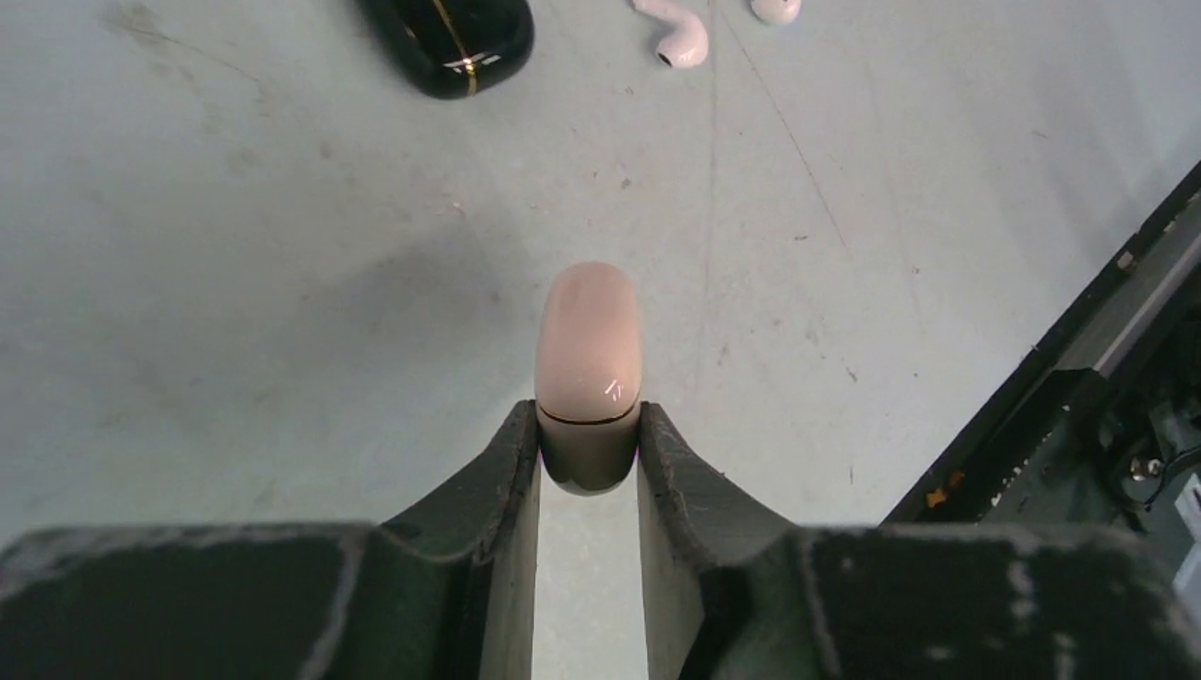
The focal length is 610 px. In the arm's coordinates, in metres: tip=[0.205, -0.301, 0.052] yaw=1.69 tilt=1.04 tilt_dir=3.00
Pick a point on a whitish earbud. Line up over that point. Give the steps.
Whitish earbud: at (589, 343)
Spot straight below the gripper: (539, 411)
Error right in the image: about -0.010 m (as if seen from straight overhead; perspective puts the point's pixel right of the landing spot)
Error up in the image: about 0.015 m
Image right, in the arm's axes = (cos(yaw), sin(yaw)) = (cos(1.69), sin(1.69)) = (-0.119, 0.993)
Image up, in the arm's axes = (-sin(yaw), cos(yaw)) = (-0.993, -0.119)
Move = error right * image right + error up * image up = -0.010 * (-0.119, 0.993) + 0.015 * (-0.993, -0.119) = (-0.014, -0.012) m
Goal = tip + move = (0.205, -0.301) + (-0.014, -0.012) = (0.191, -0.313) m
Length of the move = sqrt((-0.014)^2 + (-0.012)^2) = 0.018 m
Lined up before the move (within 0.02 m)? 0.018 < 0.02, so yes
